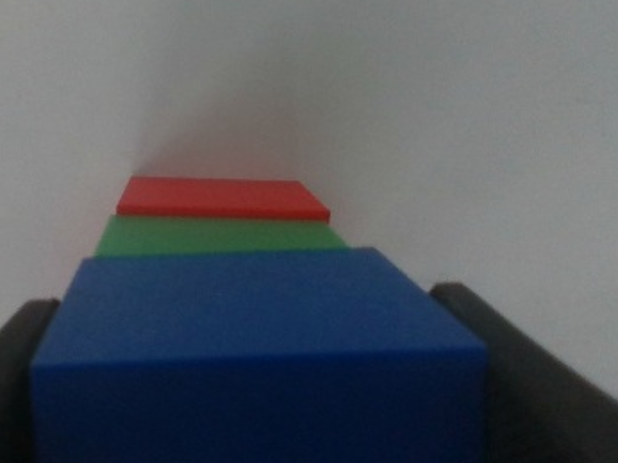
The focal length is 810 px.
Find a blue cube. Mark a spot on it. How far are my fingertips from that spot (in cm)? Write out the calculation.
Where the fingertips would meet: pixel (253, 363), depth ≈ 11.9 cm
Blue cube: pixel (233, 363), depth ≈ 10.2 cm
Ahead = object depth - fingertip depth = 10.2 - 11.9 = -1.7 cm
Right of the fingertips ≈ -0.3 cm
Down from the fingertips ≈ -0.4 cm
Straight-line distance = √(ahead² + right² + down²) = √((-1.7)² + (-0.3)² + (-0.4)²) = 1.8 cm
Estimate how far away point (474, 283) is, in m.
0.254
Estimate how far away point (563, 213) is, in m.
0.254
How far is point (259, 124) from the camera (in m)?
0.245
